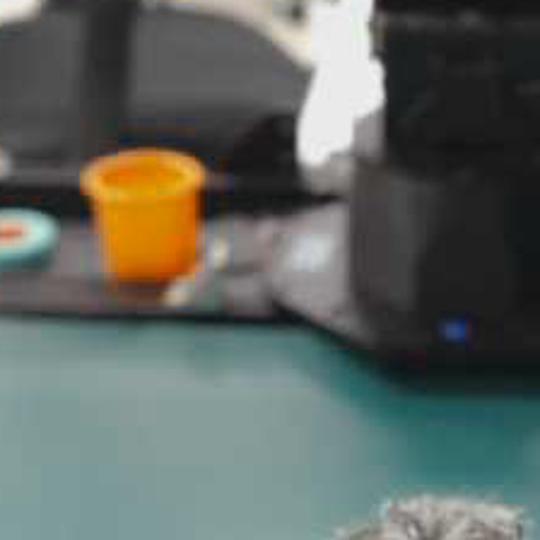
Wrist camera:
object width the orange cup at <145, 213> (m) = 0.052
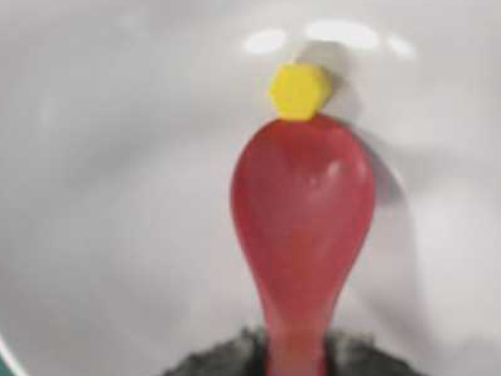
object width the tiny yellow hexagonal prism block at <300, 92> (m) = 0.016
